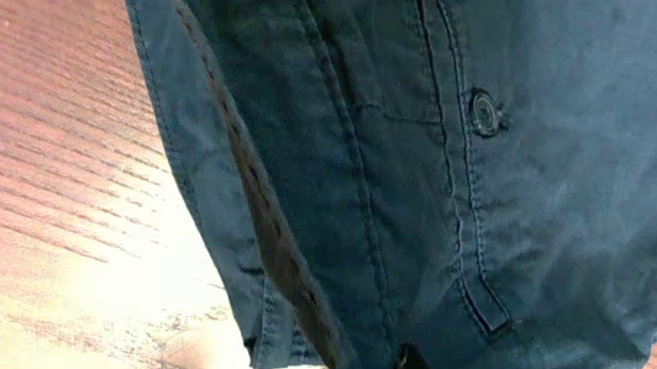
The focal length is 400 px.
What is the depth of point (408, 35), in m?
0.17
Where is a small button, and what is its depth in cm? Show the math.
Location: (485, 119)
Opposite edges: (485, 91), (485, 136)
Span in pixels = 136 - 91 = 45 px
Real span ≈ 2.1 cm
Distance from the camera = focal length × real span / span in pixels = 400 × 2.1 / 45 = 18.7 cm
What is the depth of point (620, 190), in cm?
22.7
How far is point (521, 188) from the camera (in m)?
0.21
